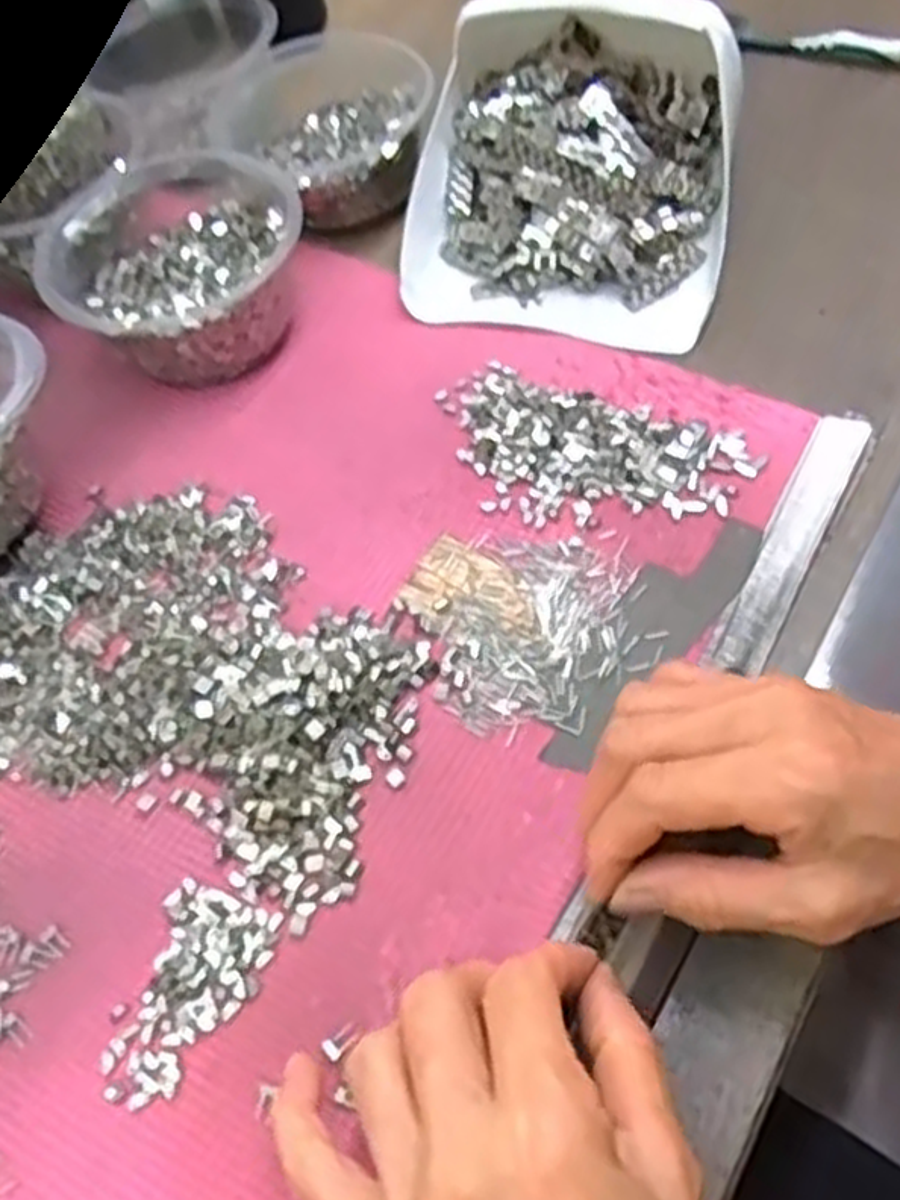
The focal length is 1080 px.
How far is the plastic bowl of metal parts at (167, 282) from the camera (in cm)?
51.5
